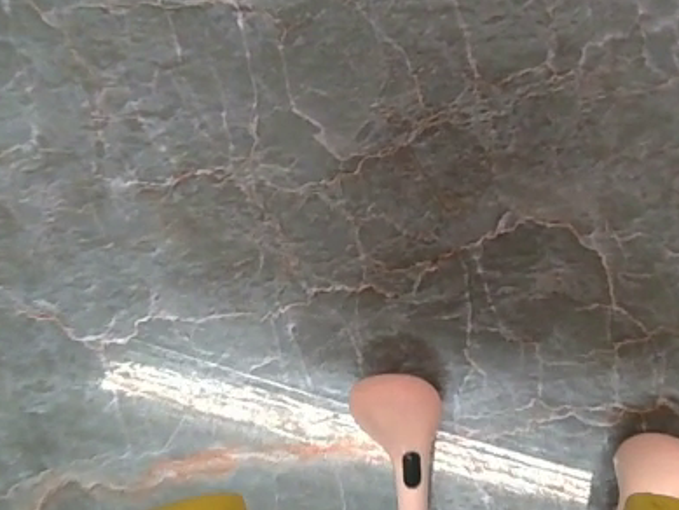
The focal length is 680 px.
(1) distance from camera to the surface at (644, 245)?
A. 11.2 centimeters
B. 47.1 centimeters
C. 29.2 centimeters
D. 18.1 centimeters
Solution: A
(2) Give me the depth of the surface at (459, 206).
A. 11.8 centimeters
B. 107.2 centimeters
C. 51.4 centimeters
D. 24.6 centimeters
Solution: A
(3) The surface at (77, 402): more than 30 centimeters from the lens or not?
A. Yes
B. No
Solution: B
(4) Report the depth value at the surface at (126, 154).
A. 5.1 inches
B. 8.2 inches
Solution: A
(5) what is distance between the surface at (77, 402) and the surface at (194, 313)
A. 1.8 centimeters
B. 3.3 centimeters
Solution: B
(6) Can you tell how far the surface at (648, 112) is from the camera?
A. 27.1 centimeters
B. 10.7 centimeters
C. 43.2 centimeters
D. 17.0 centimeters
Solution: B
